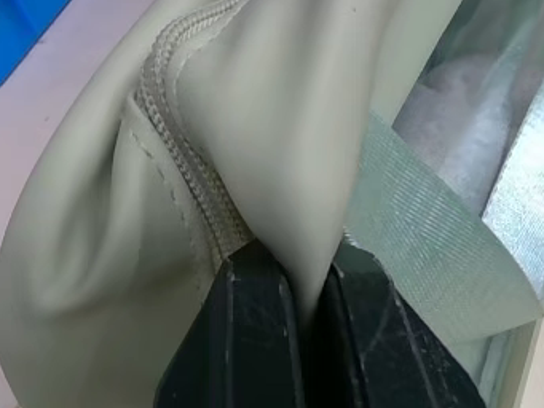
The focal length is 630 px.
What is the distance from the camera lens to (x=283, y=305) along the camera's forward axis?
6.9cm

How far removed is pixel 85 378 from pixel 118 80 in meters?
0.050

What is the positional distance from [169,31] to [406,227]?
5.2cm

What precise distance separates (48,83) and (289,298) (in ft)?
1.230

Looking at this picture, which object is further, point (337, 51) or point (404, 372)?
point (337, 51)

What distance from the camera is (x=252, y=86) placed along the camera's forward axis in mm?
86

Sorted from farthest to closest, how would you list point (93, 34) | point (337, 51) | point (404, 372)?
1. point (93, 34)
2. point (337, 51)
3. point (404, 372)

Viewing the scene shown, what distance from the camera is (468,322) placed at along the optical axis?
134 mm

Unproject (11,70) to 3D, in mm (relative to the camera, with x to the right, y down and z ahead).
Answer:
(-176, -90, 421)

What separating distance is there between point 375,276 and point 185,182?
3.3cm

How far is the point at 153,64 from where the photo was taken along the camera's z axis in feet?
0.312

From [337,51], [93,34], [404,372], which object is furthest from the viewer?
[93,34]

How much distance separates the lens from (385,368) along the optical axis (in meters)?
0.064

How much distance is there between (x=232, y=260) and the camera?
7.7cm

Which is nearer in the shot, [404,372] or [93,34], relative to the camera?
[404,372]

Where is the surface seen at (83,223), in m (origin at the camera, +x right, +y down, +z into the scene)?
(-0.029, 0.003, 0.097)

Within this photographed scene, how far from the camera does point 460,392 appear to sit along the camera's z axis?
0.064 meters

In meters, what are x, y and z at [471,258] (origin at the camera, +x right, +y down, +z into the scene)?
(0.039, 0.011, 0.124)

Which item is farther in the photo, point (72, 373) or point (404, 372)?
point (72, 373)

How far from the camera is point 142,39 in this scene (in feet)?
0.351

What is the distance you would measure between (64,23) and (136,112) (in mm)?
390

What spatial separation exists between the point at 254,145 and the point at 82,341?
0.045 metres

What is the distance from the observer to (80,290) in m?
0.096
